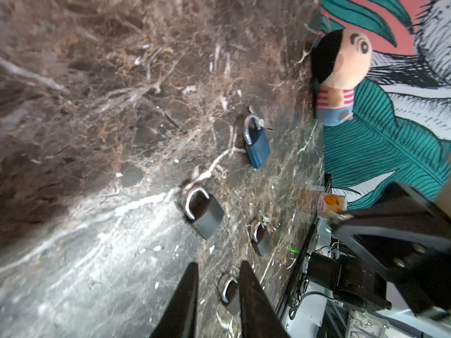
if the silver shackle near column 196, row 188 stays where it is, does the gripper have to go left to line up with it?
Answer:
Yes.
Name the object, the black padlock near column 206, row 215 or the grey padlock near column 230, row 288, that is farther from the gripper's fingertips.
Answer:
The grey padlock.
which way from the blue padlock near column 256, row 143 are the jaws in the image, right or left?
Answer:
Left.
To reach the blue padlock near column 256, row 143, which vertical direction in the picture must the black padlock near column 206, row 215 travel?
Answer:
Up.
